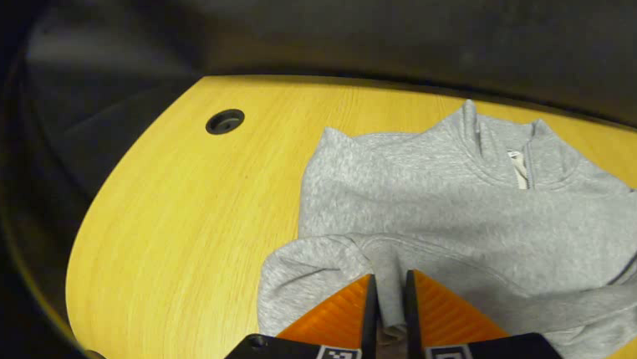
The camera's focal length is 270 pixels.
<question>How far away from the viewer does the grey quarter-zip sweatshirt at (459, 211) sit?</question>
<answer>around 184 mm</answer>
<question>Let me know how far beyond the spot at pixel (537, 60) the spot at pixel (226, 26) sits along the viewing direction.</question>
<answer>around 79 mm</answer>
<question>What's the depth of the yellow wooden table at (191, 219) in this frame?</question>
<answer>around 211 mm</answer>
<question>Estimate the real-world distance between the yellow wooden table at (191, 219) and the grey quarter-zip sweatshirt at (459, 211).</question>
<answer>around 219 mm</answer>
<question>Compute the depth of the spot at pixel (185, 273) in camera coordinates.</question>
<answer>around 176 mm</answer>
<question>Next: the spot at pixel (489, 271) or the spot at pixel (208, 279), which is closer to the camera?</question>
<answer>the spot at pixel (489, 271)</answer>
